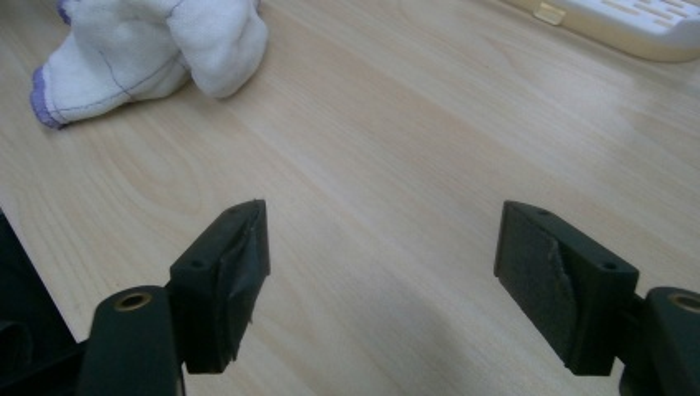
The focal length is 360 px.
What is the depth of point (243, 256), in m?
0.08
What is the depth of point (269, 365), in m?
0.13
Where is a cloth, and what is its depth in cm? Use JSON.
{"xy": [139, 43], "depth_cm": 18.1}
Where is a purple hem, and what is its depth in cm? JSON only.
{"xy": [37, 99], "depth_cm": 18.4}
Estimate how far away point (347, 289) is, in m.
0.14
